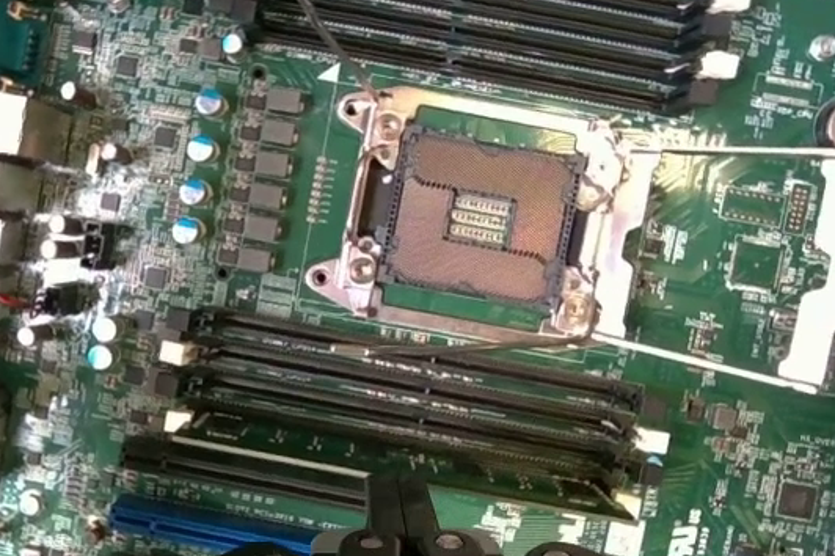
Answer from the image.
[request] Any idea how wide the bare CPU socket located at [474, 220] is?
[reply] Something like 57 mm.
[request] So how far away from us is the ram located at [521, 459] in this picture?
[reply] Around 203 mm.
[request] What's the range from the camera to the bare CPU socket located at [474, 220]?
[reply] The depth is 202 mm.
